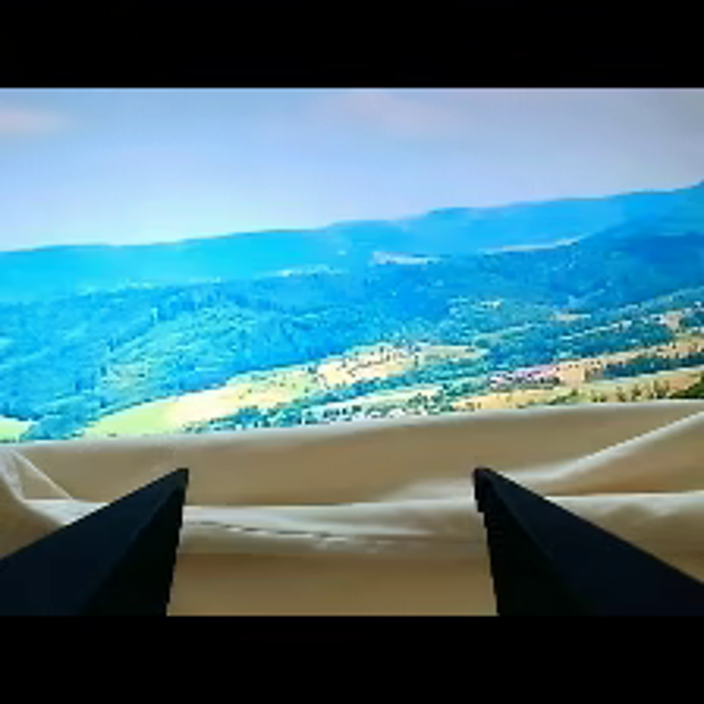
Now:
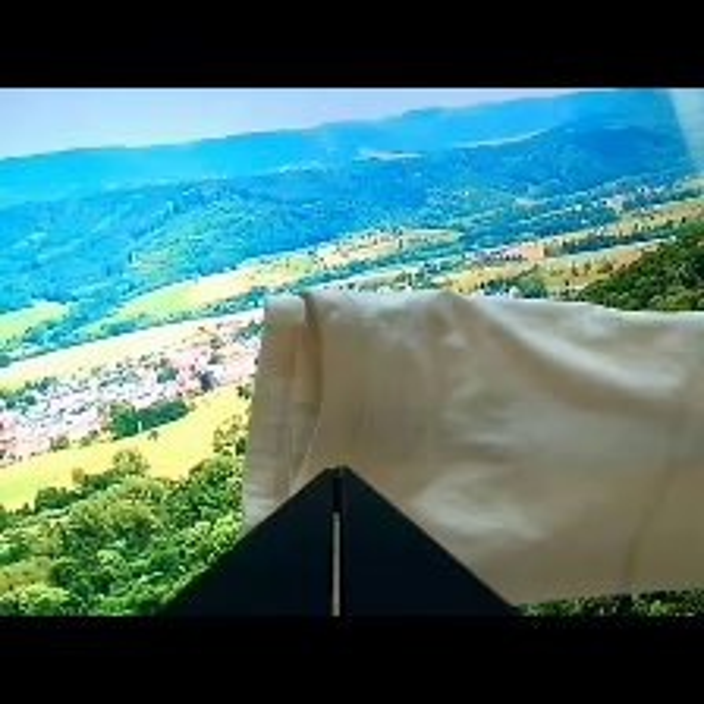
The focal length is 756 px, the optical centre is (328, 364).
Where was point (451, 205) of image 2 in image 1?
[477, 319]
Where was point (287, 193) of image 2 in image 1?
[288, 300]
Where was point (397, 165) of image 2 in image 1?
[416, 271]
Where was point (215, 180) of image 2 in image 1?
[207, 284]
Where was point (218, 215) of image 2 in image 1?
[208, 324]
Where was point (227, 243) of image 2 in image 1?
[216, 356]
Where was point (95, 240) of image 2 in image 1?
[67, 349]
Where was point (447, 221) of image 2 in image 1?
[473, 336]
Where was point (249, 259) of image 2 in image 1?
[241, 375]
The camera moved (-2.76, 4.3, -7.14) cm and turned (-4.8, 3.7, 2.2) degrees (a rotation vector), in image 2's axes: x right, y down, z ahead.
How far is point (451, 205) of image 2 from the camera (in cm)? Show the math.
Match in image 1: (477, 319)
Lens distortion: small
Without the rotation = (477, 319) rotated by (4.8, -3.7, -2.2) degrees = (425, 251)
Parallax in y = 251 - 205 = 46 px
Pixels from centre = 251 - 364 = -113 px
Depth = (focal length · move down - pixels from centre · move ahead) / parallax = (756 · 4.3 - (-113) · (-7.14)) / 46 = (3250.8 - 806.82) / 46 = 2443.98 / 46 = 53.1 cm
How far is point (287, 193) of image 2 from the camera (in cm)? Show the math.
Match in image 1: (288, 300)
Lens distortion: small
Without the rotation = (288, 300) rotated by (4.8, -3.7, -2.2) degrees = (234, 238)
Parallax in x = 234 - 287 = -53 px
Pixels from centre = 234 - 328 = -94 px
Depth = (focal length · move right - pixels from centre · move ahead) / parallax = (756 · (-2.76) - (-94) · (-7.14)) / (-53) = (-2086.56 - 671.16) / (-53) = -2757.72 / (-53) = 52.0 cm
